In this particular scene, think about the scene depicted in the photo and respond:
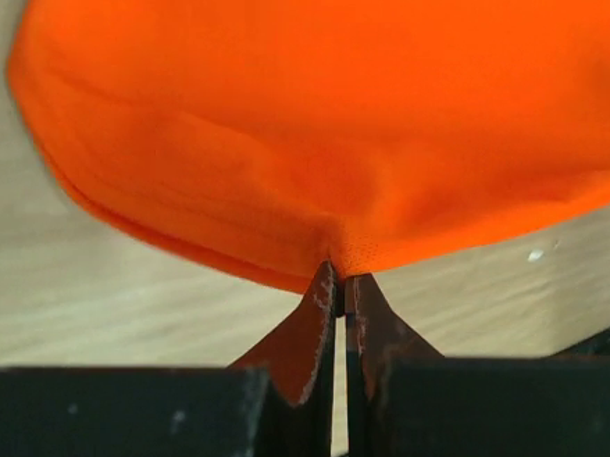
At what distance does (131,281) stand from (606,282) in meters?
0.444

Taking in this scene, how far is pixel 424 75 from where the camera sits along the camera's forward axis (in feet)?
1.223

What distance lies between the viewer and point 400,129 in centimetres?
36.1

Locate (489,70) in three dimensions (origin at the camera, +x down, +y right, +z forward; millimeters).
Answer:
(-122, 142, 403)

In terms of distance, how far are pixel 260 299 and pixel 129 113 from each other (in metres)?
0.129

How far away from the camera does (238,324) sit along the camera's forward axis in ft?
1.076

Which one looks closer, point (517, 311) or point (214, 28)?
point (214, 28)

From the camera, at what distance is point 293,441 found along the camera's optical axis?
50mm

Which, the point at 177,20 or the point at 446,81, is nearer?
the point at 177,20

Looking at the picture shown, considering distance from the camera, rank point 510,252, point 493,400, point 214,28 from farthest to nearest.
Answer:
1. point 510,252
2. point 214,28
3. point 493,400

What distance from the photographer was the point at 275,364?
80 millimetres

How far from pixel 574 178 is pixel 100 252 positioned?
0.337 m

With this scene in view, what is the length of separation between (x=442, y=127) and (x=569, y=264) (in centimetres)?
20.6

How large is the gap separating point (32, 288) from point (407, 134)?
23.7 centimetres

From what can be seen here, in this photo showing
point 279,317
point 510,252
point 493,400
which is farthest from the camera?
point 510,252

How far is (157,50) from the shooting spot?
28.6cm

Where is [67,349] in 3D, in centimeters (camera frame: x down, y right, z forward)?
(6.0, -11.7, 28.4)

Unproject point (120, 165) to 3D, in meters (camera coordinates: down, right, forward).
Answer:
(-0.031, -0.089, 0.272)

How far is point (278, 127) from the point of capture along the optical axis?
12.56 inches

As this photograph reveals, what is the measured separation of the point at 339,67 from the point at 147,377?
325 mm

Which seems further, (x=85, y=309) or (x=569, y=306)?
(x=569, y=306)

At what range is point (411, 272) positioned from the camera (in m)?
0.389

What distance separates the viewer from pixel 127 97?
28.1 cm
